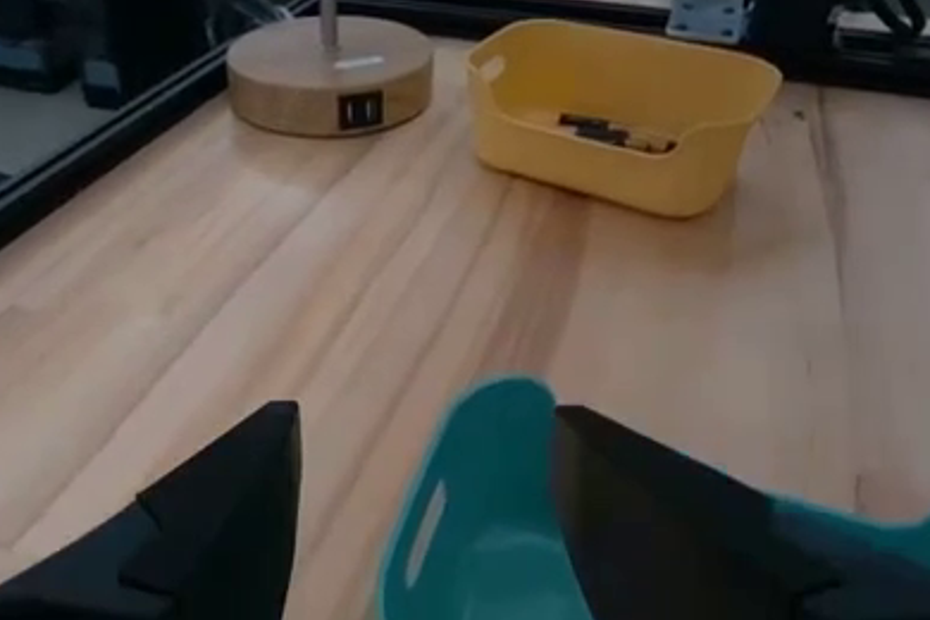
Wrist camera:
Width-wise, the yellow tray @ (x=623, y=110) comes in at one hundred forty-two millimetres.
